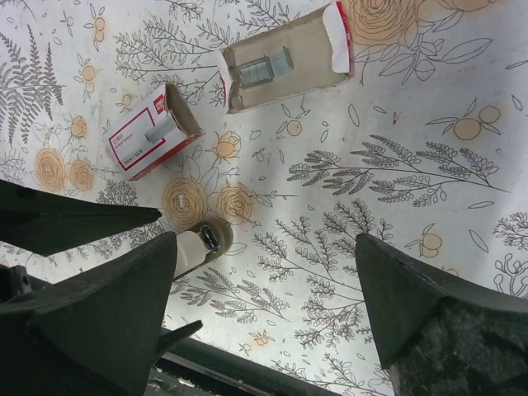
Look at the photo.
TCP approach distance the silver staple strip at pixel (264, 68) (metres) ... 0.102
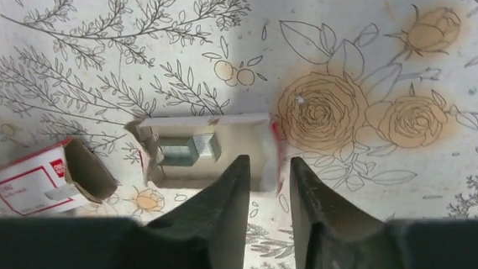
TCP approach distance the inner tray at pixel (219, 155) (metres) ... 0.014
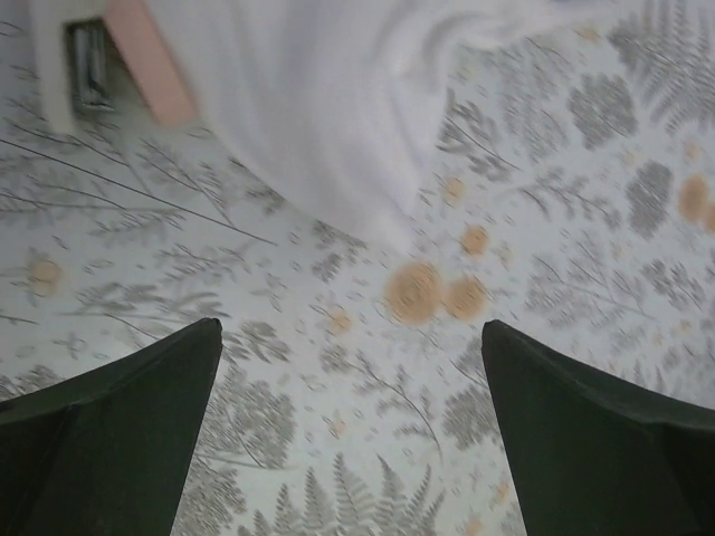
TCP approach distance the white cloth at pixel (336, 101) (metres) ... 0.116
